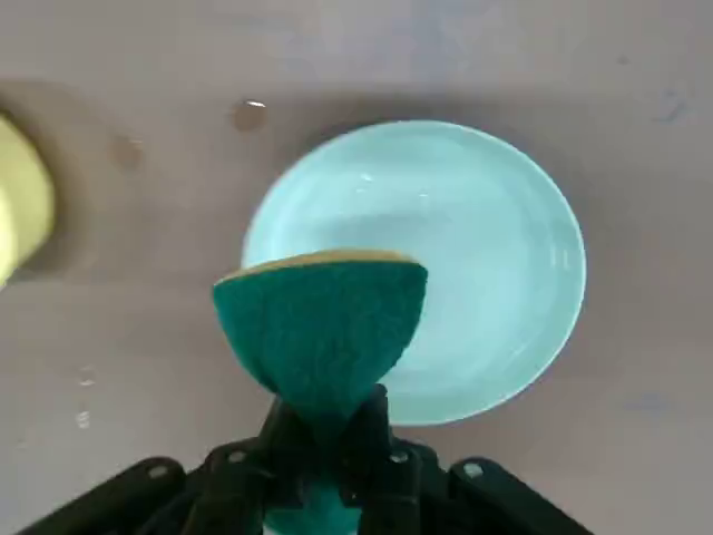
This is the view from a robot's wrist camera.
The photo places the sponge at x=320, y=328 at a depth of 120 mm.
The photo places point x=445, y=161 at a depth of 215 mm.
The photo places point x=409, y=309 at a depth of 124 mm.
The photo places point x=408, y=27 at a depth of 195 mm.
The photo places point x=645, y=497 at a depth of 307 mm.
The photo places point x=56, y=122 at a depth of 225 mm.
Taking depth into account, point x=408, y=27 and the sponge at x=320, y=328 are 151 mm apart.
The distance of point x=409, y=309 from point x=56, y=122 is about 221 mm.
